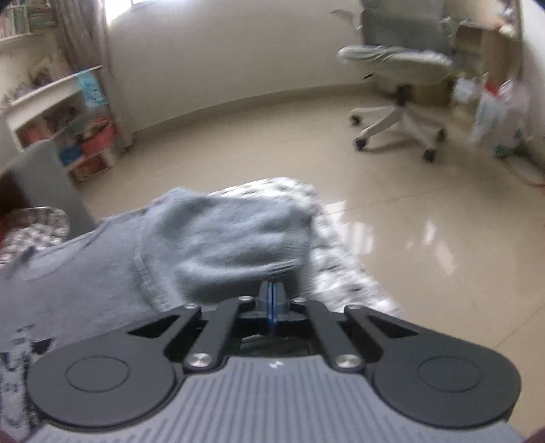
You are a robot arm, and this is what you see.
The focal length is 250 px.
Tell me the distance from the viewpoint to the surface at x=469, y=314. The depth is 0.485 m.
With the surface at x=200, y=212 as zero, what's the depth of the surface at x=201, y=187? The surface at x=201, y=187 sits 0.874 m further back.
how far is the surface at x=201, y=187 from the surface at x=290, y=24 in real life I get 1.415 m.
How far is the surface at x=411, y=213 from me, looking through this camera? Looks like 0.782 m.
How much distance separates the camera from the surface at x=290, y=24? Its depth is about 1.426 m.
